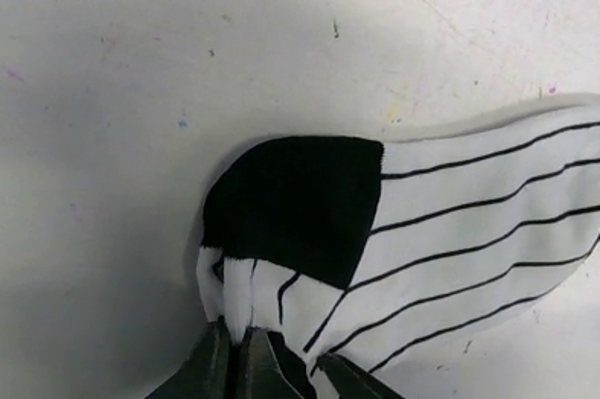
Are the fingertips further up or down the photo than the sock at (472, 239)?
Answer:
down
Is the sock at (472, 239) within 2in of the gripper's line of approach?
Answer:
no
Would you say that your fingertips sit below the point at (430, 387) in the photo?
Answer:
no
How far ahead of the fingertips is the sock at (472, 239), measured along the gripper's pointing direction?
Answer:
0.061m
